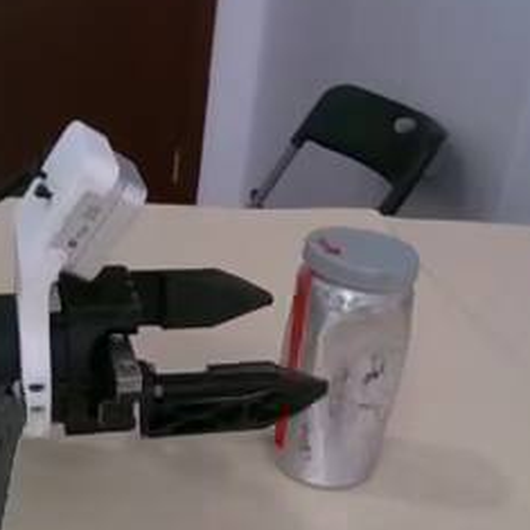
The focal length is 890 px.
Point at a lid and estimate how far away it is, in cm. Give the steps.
Pixel: (373, 262)
Edges: (306, 248), (419, 271)
Apparent size = √((419 - 306)² + (271 - 248)²) = 115 px
Physical size ≈ 4.9 cm
Distance from the camera = focal length × physical size / apparent size = 890 × 4.9 / 115 = 37.9 cm
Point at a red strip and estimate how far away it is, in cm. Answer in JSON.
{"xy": [303, 280], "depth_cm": 38.0}
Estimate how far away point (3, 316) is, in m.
0.324
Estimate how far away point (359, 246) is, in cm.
38.7
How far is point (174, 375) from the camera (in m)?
0.334
